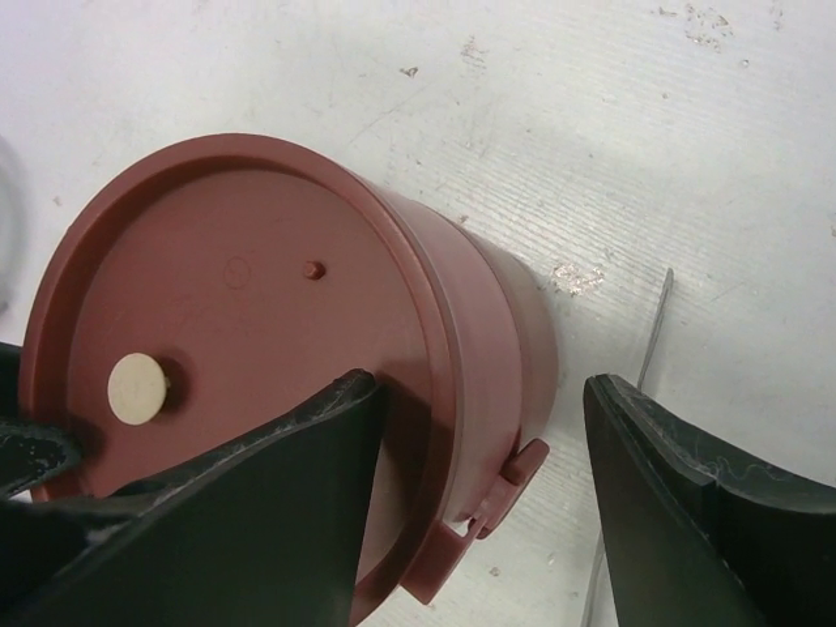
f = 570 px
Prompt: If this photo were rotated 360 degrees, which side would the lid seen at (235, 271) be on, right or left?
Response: left

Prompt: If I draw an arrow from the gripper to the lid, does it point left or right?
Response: left

